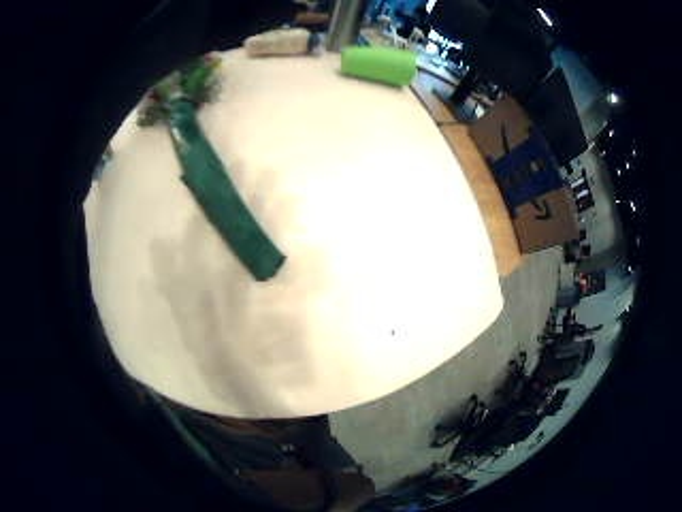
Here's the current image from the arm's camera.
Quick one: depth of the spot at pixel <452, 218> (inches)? 7.9 in
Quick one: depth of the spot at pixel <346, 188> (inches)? 6.5 in
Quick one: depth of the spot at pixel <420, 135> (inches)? 8.9 in
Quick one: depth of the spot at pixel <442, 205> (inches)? 7.8 in
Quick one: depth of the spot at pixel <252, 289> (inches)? 4.7 in
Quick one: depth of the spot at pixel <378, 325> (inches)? 5.5 in
